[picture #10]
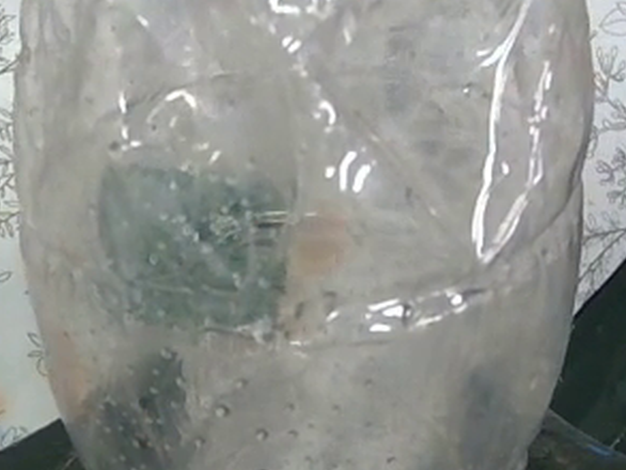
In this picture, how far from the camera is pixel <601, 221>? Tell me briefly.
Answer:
42.2 cm from the camera.
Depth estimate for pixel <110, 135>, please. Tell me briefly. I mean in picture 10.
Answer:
Around 8.5 cm.
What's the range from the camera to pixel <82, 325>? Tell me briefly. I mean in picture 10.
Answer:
About 9.0 cm from the camera.
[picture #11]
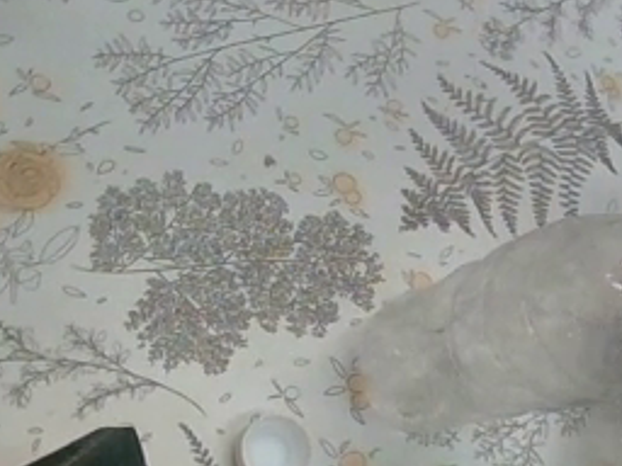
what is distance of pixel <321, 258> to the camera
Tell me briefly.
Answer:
Estimated at 44.3 cm.
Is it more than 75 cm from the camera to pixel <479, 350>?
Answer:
no
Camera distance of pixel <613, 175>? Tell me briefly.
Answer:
About 51.7 cm.
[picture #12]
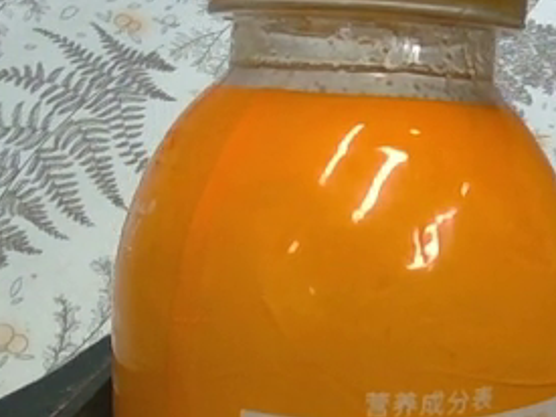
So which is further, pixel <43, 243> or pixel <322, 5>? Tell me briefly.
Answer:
Pixel <43, 243>, by depth.
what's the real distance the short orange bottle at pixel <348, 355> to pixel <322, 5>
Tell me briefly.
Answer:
~3.7 cm
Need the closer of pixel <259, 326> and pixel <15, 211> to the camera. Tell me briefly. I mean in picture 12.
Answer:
Pixel <259, 326>, I think.
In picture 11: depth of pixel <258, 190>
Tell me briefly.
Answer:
Roughly 44.3 cm from the viewpoint.
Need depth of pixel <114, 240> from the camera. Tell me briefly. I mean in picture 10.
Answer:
Approximately 8.6 cm.
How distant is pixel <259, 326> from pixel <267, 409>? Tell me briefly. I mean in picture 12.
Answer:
Approximately 0.8 cm.
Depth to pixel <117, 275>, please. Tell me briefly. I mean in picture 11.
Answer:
40.9 cm or so.
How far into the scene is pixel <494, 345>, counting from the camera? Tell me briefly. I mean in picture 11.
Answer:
About 33.5 cm from the camera.
